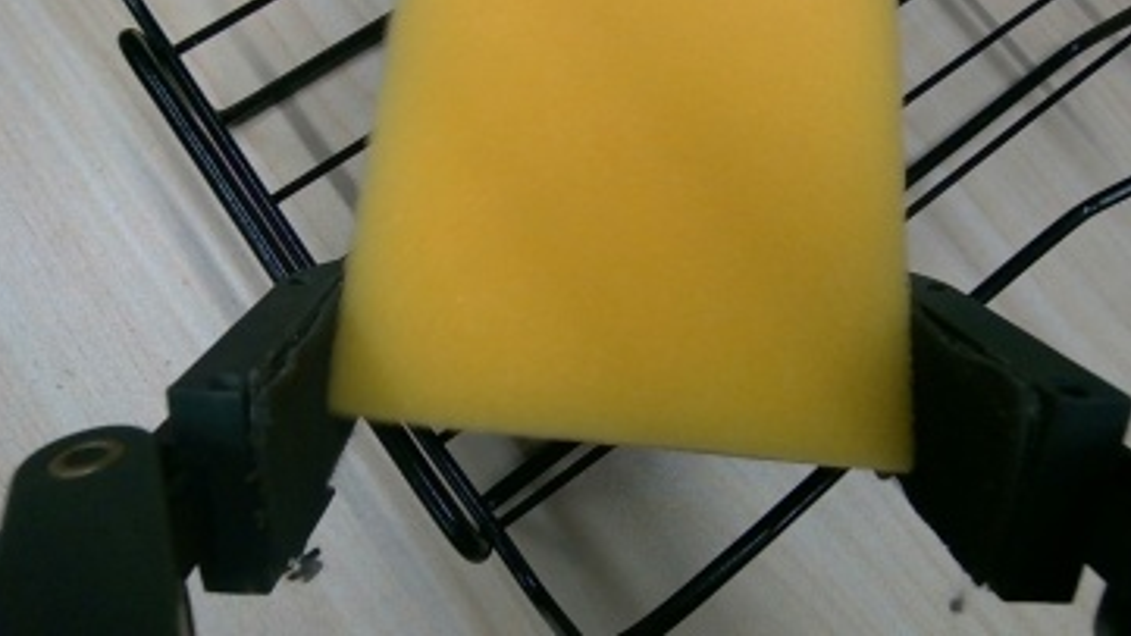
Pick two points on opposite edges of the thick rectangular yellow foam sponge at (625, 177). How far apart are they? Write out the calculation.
Real span: about 6.2 cm
Opposite edges: (368, 177), (900, 177)
Apparent span = 900 - 368 = 532 px
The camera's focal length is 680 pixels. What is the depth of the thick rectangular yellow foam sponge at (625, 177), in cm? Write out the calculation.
Depth = focal length * real span / apparent span = 680 * 6.2 / 532 = 7.9 cm
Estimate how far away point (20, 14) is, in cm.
16.3
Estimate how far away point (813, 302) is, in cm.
7.6
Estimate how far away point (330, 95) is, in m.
0.165
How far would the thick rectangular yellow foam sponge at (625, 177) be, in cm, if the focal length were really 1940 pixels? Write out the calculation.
Depth = focal length * real span / apparent span = 1940 * 6.2 / 532 = 22.6 cm
